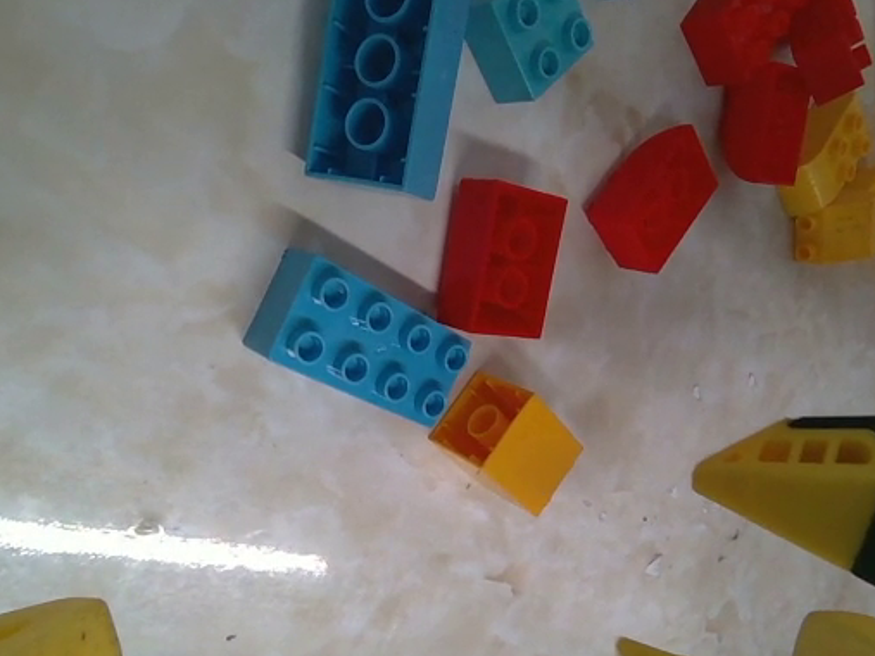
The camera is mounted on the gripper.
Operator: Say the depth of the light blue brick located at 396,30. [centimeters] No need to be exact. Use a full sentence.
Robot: The estimated depth of the light blue brick located at 396,30 from the camera is 18 cm.
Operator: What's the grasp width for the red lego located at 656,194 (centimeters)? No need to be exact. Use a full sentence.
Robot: The physical width of the red lego located at 656,194 comes out to 4 cm.
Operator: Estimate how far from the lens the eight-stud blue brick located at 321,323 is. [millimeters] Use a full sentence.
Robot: The depth of the eight-stud blue brick located at 321,323 is 190 mm.
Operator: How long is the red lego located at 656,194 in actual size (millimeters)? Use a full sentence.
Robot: The longest side of the red lego located at 656,194 is approximately 54 mm.
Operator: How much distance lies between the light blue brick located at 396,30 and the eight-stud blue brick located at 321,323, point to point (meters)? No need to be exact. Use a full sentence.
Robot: Taking depth into account, the light blue brick located at 396,30 and the eight-stud blue brick located at 321,323 are 0.08 m apart.
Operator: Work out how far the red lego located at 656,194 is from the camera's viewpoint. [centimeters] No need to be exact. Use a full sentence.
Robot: Looking through the camera, the red lego located at 656,194 is about 25 cm away.
